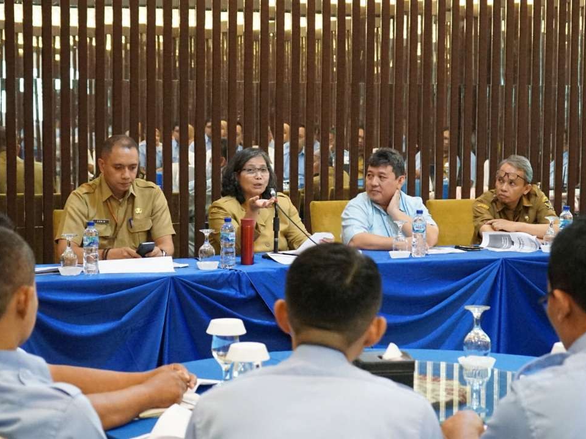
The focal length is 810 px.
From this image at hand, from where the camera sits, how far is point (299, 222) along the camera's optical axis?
15.1 feet

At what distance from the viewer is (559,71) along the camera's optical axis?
6.21 m

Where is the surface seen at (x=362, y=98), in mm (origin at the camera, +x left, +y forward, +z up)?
(-502, 5878, 880)

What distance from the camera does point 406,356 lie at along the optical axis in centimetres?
210

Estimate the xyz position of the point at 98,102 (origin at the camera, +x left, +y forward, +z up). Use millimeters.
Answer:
(1289, 5349, 778)

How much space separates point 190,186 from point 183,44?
0.98 meters

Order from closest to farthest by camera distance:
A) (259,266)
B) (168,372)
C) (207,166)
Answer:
(168,372) → (259,266) → (207,166)

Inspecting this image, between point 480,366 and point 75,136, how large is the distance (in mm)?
3983

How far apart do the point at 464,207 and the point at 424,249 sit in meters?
1.21

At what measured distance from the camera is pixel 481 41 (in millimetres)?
6054

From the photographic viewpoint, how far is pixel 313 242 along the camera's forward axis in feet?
12.8

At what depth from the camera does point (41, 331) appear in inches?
129

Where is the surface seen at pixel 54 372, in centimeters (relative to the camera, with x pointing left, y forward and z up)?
(59, 198, -38)

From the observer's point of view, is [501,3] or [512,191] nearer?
[512,191]

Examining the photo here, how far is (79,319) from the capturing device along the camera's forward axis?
3320mm

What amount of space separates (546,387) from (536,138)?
5170 millimetres

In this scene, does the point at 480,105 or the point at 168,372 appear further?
the point at 480,105

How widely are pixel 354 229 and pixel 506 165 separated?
3.44 ft

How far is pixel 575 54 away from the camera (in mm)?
6245

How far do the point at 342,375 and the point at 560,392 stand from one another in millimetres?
355

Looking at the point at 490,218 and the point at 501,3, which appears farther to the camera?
the point at 501,3

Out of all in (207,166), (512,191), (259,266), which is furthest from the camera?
(207,166)

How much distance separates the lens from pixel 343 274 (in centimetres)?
138
